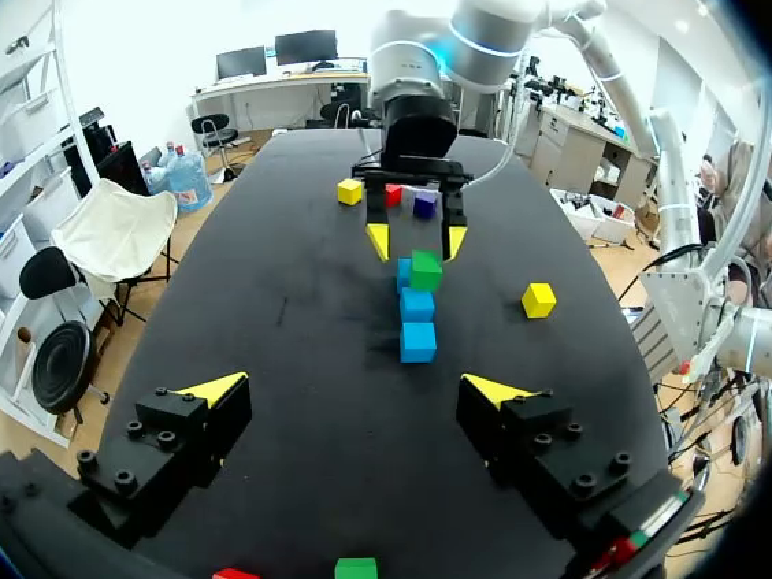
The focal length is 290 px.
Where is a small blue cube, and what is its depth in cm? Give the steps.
Position in the image: (416, 334)
Edge pixels: (418, 323), (418, 362)
Apparent size = 362 − 323 = 39 px
Physical size ≈ 3.8 cm
Depth = focal length × physical size / apparent size = 290 × 3.8 / 39 = 28.3 cm
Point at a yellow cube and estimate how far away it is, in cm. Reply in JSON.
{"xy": [538, 300], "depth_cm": 28.6}
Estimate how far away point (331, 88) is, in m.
2.135
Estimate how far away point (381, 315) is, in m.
0.321
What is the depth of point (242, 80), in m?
2.308
